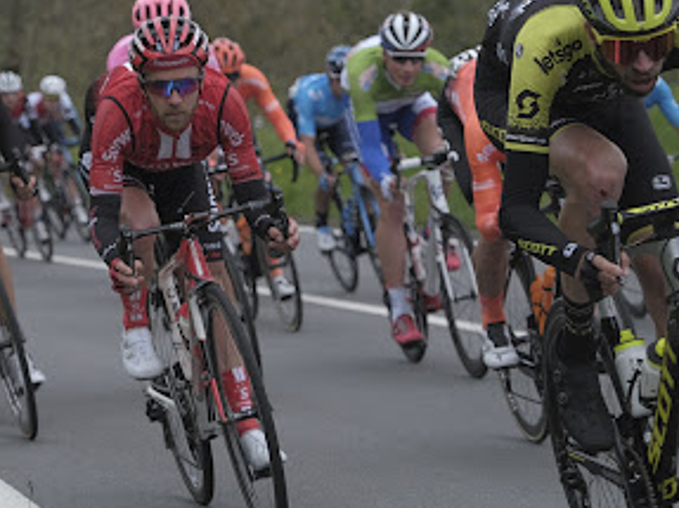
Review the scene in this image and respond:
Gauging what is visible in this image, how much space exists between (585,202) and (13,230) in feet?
44.8

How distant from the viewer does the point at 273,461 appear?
19.6 ft

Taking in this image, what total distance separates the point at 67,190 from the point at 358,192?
27.8 ft

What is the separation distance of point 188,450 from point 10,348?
1.95m

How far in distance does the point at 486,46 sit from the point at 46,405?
12.5 feet

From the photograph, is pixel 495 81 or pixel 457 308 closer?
pixel 495 81

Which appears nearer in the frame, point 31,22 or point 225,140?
point 225,140

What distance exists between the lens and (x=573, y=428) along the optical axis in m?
5.57

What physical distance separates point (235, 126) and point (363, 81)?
3.74 metres

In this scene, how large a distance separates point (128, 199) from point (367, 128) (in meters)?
3.45

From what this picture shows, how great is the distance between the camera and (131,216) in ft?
24.8

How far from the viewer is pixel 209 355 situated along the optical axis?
21.1ft

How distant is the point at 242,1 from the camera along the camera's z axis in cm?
3741

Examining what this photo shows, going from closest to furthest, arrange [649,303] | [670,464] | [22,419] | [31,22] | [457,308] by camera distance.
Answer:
[670,464] → [649,303] → [22,419] → [457,308] → [31,22]

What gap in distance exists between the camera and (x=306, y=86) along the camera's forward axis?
12.9m

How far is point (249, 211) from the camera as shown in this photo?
664 centimetres

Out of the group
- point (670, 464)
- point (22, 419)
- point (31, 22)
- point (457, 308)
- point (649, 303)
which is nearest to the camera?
point (670, 464)

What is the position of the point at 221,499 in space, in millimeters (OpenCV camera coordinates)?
(-445, 924, 7049)

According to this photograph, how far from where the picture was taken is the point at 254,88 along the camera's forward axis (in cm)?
1294

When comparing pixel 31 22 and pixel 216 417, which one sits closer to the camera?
pixel 216 417

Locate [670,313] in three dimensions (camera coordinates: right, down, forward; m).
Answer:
(0.88, 0.16, 5.04)

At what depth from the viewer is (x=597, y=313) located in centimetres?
541

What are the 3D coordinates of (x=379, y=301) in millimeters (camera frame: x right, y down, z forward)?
(292, 345, 13767)
